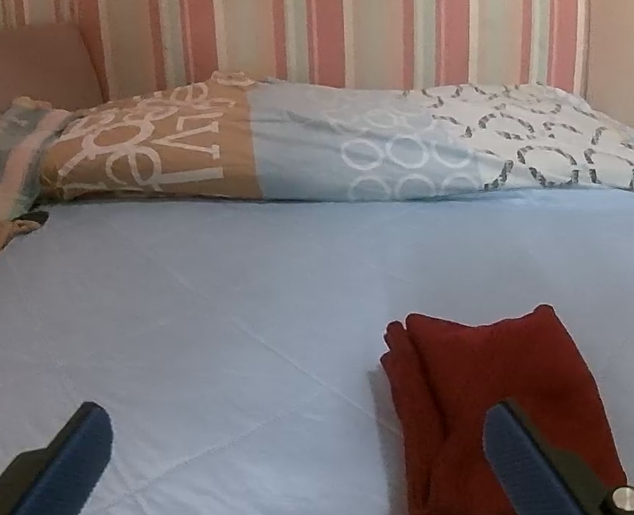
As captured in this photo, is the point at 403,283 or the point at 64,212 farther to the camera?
the point at 64,212

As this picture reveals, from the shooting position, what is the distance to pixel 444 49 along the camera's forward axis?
1688mm

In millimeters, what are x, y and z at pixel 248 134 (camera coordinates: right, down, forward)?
(-151, -274, 985)

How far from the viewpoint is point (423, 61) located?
1.72 metres

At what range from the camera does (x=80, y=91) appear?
162.0 centimetres

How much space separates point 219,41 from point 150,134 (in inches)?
36.59

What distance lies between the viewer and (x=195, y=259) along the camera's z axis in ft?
2.49

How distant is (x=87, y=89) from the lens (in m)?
1.67

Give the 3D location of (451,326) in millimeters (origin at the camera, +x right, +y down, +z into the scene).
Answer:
(147, 75, 483)

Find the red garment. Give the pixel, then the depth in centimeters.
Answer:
(507, 363), 41.6 centimeters

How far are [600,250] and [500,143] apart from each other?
374 millimetres

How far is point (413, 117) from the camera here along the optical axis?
108.0 cm

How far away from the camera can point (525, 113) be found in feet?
3.81

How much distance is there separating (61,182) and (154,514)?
93.1 cm

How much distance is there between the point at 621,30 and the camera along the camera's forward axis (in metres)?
1.32

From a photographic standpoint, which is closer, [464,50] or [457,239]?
[457,239]

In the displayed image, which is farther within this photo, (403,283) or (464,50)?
(464,50)

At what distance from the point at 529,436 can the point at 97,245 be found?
2.860 ft
